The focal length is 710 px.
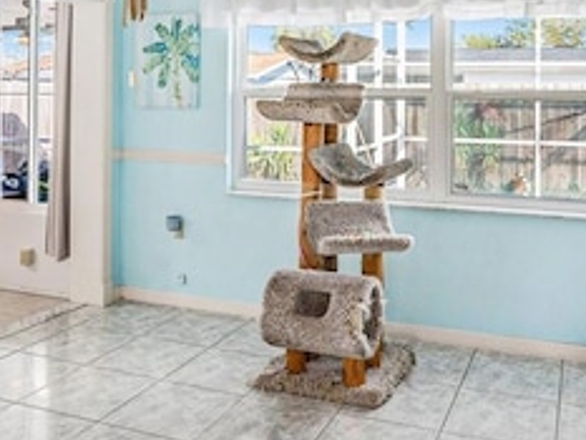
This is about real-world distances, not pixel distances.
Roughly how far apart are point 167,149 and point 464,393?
2.35 metres

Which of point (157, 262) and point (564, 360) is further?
point (157, 262)

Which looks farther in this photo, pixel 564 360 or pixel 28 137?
pixel 28 137

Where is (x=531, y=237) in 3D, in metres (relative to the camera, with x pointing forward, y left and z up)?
(3.73, -1.26, -0.08)

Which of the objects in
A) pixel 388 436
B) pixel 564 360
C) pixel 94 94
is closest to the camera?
pixel 388 436

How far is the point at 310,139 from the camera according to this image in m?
3.45

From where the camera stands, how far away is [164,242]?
4.71 m

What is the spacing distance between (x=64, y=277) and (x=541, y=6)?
11.4 ft

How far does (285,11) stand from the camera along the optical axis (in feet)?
13.2

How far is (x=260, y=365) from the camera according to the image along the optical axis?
3.76 metres

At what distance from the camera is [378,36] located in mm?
3978

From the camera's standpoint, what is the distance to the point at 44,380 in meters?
3.62

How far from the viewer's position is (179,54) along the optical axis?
14.5 feet

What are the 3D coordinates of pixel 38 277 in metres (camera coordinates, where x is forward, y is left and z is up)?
(5.08, 1.69, -0.35)

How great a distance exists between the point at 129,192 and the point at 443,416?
2537 millimetres

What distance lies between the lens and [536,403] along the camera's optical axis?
3.25 metres

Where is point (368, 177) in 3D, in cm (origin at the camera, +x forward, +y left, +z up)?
(338, -36, 22)

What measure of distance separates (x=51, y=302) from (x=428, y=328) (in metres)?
2.45

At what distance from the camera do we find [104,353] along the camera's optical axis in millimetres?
3958

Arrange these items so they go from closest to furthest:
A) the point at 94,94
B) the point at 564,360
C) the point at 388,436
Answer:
the point at 388,436 < the point at 564,360 < the point at 94,94

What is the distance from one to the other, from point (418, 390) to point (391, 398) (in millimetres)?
158

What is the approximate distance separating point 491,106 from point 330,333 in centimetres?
151

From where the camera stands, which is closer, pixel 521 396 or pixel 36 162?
pixel 521 396
